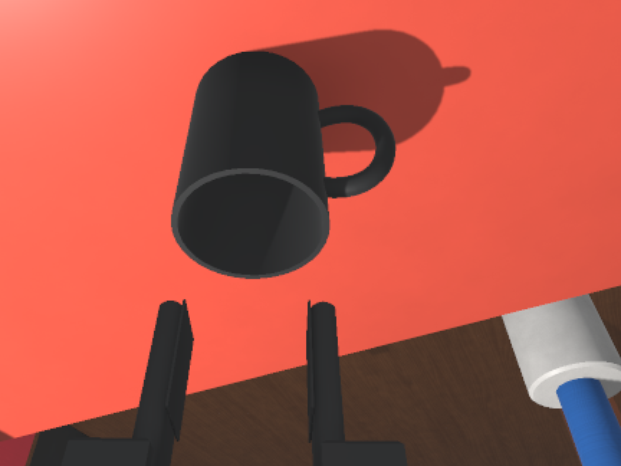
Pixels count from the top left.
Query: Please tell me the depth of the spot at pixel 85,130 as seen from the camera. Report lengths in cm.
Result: 32.9
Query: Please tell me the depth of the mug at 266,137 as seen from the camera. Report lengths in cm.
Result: 24.4
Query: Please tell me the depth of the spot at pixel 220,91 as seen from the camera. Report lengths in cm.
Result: 27.4
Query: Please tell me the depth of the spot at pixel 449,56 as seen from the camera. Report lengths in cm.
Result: 30.5
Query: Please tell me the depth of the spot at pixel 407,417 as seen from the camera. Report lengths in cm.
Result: 278.3
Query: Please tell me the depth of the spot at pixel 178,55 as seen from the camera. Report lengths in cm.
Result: 29.6
